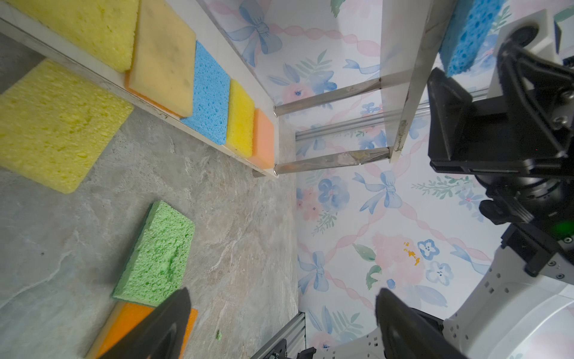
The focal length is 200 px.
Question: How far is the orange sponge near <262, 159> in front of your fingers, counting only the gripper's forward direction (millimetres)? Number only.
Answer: 326

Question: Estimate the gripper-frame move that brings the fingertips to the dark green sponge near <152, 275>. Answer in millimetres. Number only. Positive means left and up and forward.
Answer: (155, -114, 112)

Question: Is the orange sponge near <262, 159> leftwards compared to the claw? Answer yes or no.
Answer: yes

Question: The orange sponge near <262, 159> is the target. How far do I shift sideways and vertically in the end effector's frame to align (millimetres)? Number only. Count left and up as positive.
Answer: (37, -52)

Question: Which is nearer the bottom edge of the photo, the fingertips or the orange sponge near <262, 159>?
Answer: the fingertips

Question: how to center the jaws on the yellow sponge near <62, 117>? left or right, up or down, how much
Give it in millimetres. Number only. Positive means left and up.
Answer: (215, 54)

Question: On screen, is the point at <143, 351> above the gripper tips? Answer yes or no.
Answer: no

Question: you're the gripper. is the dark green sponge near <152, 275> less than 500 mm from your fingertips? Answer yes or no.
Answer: yes

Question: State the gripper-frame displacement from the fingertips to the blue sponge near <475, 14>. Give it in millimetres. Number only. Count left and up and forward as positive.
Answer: (-117, 119, 87)

